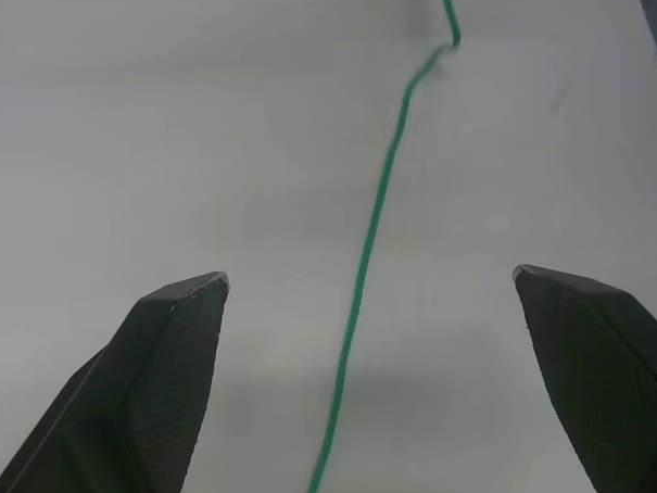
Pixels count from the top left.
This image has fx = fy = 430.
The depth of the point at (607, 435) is 3 inches.
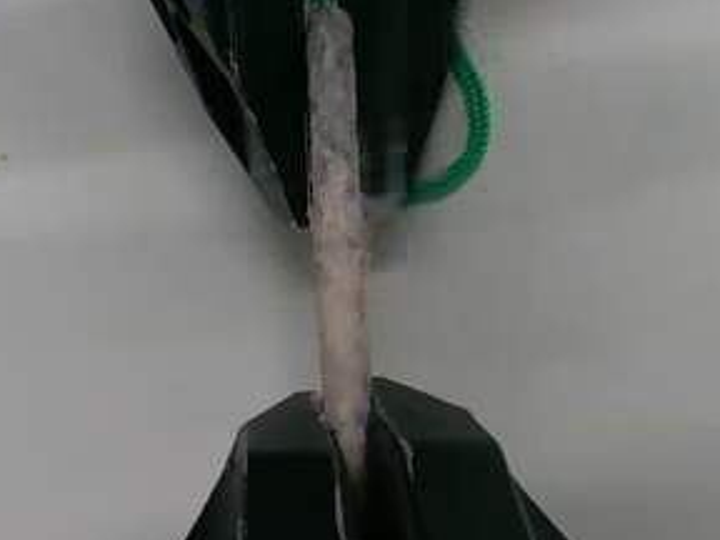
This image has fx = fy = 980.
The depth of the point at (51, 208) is 5 inches.
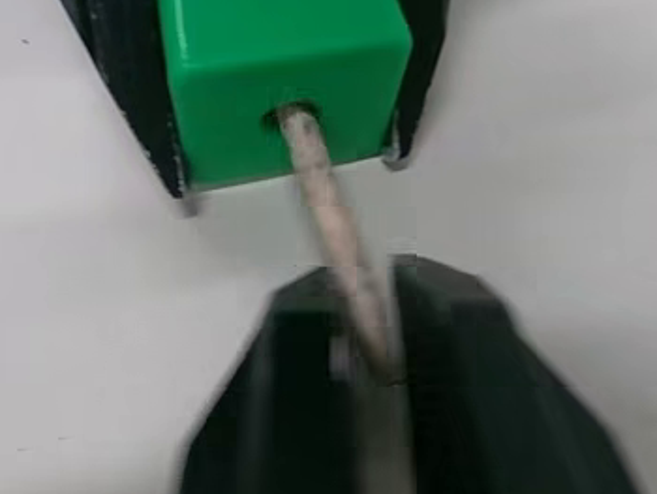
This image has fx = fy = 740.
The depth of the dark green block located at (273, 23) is 3 inches.
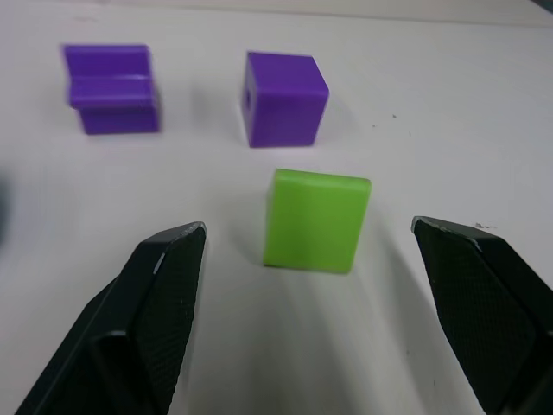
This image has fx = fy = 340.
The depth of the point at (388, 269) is 5 inches.
